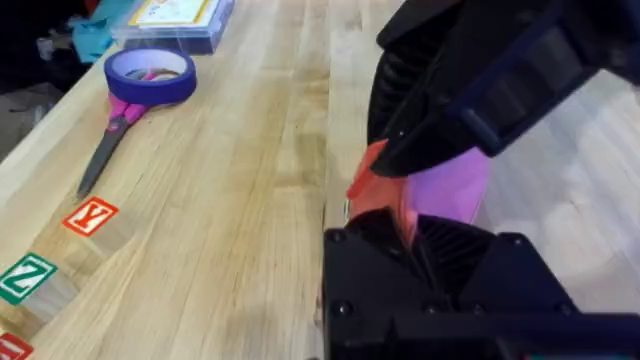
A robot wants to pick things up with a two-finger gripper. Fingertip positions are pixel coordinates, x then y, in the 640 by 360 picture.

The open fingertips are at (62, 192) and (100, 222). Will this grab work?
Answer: No

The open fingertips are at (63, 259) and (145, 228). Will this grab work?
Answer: Yes

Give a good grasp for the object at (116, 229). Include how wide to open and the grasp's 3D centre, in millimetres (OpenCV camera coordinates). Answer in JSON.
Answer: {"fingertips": [[66, 262], [131, 207]], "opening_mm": 60, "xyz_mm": [-170, 39, 286]}

